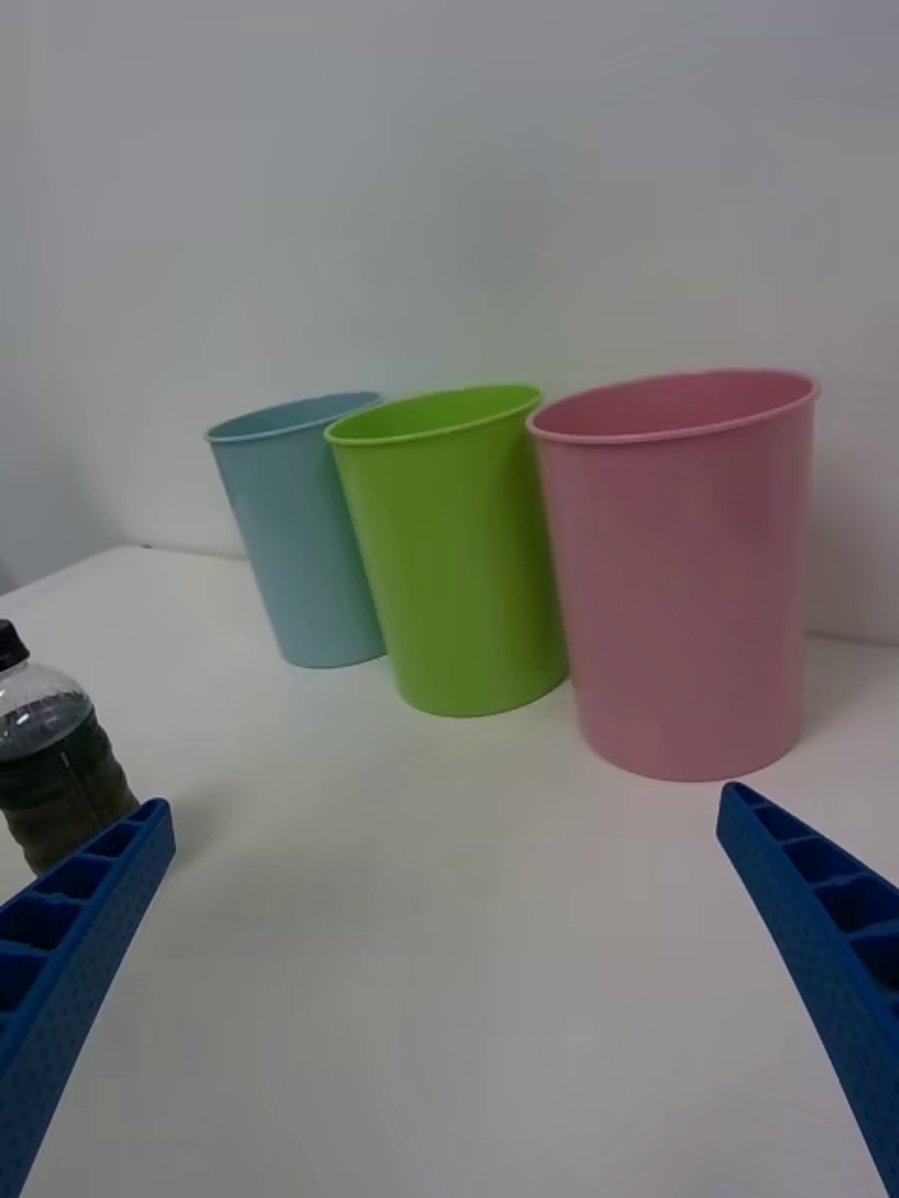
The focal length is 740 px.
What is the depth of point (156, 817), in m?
0.133
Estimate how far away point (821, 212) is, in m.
0.459
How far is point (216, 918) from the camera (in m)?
0.425
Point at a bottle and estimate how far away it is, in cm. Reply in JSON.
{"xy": [57, 775], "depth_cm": 41.0}
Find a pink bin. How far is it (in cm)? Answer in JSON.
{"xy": [678, 543], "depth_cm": 38.7}
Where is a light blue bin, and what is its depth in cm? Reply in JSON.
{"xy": [289, 500], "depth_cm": 60.7}
